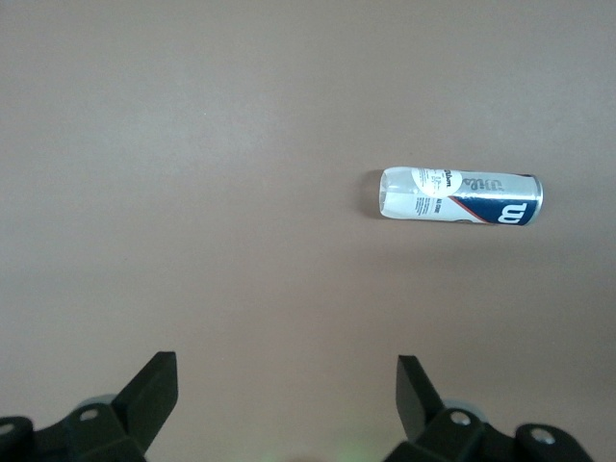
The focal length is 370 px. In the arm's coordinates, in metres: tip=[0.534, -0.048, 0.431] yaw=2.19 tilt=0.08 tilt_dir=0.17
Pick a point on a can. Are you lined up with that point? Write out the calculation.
Can: pixel (460, 195)
Where the gripper would land: (314, 229)
Gap right in the picture ≈ 0.202 m
Gap up in the picture ≈ 0.055 m
Picture right, in the arm's axes = (cos(yaw), sin(yaw)) = (cos(2.19), sin(2.19)) = (-0.580, 0.814)
Picture up, in the arm's axes = (-sin(yaw), cos(yaw)) = (-0.814, -0.580)
Move = gap right × picture right + gap up × picture up = 0.202 × (-0.580, 0.814) + 0.055 × (-0.814, -0.580) = (-0.162, 0.133) m
Goal = tip + move = (0.534, -0.048) + (-0.162, 0.133) = (0.372, 0.085) m
Length of the move = √((-0.162)² + 0.133²) = 0.210 m
Lined up (within 0.02 m)? 0.210 ≥ 0.02, so no
